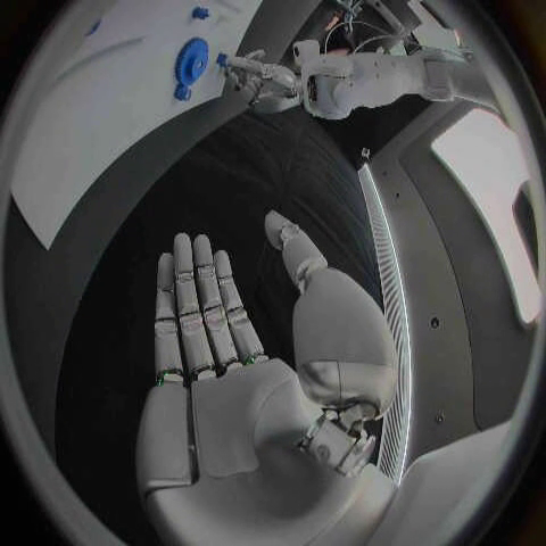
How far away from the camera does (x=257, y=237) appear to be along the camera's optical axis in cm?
68.9

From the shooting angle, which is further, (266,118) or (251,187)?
(266,118)

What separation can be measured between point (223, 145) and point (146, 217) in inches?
22.86

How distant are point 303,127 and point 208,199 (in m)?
1.77

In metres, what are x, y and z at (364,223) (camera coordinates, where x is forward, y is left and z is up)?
(1.666, -1.203, 0.493)

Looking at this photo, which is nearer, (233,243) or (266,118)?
(233,243)

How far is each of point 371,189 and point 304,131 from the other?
1.50 meters

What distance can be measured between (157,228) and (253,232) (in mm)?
397

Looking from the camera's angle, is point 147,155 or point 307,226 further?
point 307,226

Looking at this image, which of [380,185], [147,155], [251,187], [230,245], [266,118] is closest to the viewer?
[147,155]

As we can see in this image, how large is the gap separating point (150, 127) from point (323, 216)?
1.12 metres

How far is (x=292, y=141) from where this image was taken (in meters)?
1.28

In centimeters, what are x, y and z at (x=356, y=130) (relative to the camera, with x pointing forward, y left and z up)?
(217.2, -169.1, 218.9)

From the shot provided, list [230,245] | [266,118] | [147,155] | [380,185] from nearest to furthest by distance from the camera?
[147,155] < [230,245] < [266,118] < [380,185]

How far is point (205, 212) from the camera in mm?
586

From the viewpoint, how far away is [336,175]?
162.9cm

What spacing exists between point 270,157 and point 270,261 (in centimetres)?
67.2

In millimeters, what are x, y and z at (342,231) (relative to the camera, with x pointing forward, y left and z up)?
(1205, -636, 282)

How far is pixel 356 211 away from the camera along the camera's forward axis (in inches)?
64.26

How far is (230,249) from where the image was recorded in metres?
0.59

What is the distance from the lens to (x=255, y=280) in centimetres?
60.9

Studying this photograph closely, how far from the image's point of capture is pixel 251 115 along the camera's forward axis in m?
1.07

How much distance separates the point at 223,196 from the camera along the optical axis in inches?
25.89
